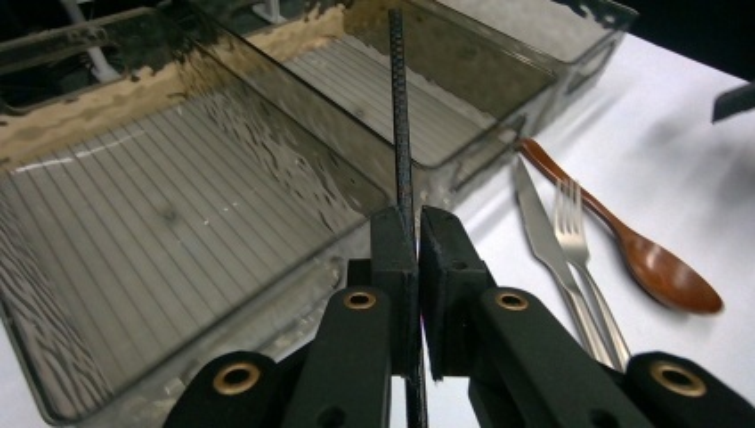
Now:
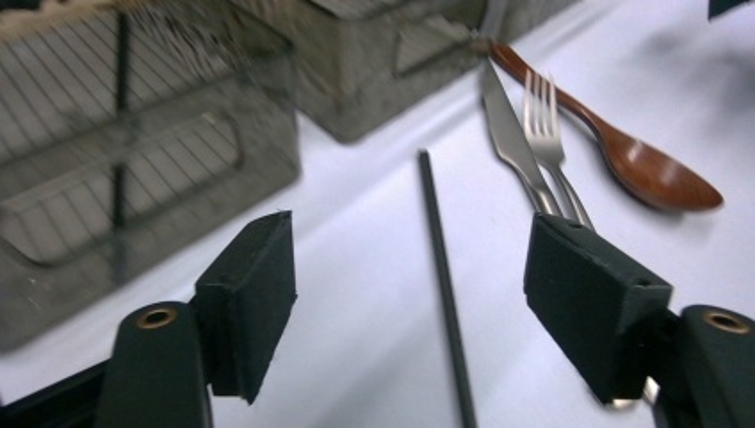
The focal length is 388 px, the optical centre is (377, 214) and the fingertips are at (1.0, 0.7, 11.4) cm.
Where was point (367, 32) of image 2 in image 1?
[441, 171]
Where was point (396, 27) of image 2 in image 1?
[461, 160]
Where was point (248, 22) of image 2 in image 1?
[345, 167]
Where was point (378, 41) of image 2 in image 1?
[446, 173]
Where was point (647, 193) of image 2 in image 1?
[660, 295]
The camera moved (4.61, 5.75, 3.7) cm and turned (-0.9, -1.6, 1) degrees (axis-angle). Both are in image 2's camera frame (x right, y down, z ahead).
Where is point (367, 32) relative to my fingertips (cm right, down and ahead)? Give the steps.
Match in image 1: (441, 171)
Lens distortion: small
Without the rotation = (441, 171) rotated by (0.9, 1.6, -1) degrees = (451, 163)
Parallax in y = 163 − 32 = 131 px
Pixels from centre = 163 − 214 = -51 px
Depth = (focal length × move down − pixels from centre × move ahead) / parallax = (388 × 5.75 − (-51) × 3.7) / 131 = (2231 − (-188.7)) / 131 = 2419.7 / 131 = 18.5 cm
Right of the camera = (x − centre x) × depth / focal length = (367 − 377) × 18.5 / 388 = -0.5 cm
Down from the camera = (y − centre y) × depth / focal length = (32 − 214) × 18.5 / 388 = -8.7 cm
From the fingertips = (right, down, depth) − fingertips = (-0.5, -8.7, 18.5) − (1.0, 0.7, 11.4) = (-1.5, -9.4, 7.1) cm
Is that point where the fingertips would close? no
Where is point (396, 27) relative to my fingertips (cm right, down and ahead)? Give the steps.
Match in image 1: (461, 160)
Lens distortion: small
Without the rotation = (461, 160) rotated by (0.9, 1.6, -1) degrees = (472, 152)
Parallax in y = 152 − 27 = 125 px
Pixels from centre = 152 − 214 = -62 px
Depth = (focal length × move down − pixels from centre × move ahead) / parallax = (388 × 5.75 − (-62) × 3.7) / 125 = (2231 − (-229.4)) / 125 = 2460.4 / 125 = 19.7 cm
Right of the camera = (x − centre x) × depth / focal length = (396 − 377) × 19.7 / 388 = 1.0 cm
Down from the camera = (y − centre y) × depth / focal length = (27 − 214) × 19.7 / 388 = -9.5 cm
From the fingertips = (right, down, depth) − fingertips = (1.0, -9.5, 19.7) − (1.0, 0.7, 11.4) = (0.0, -10.2, 8.3) cm
Is that point where the fingertips would close? no
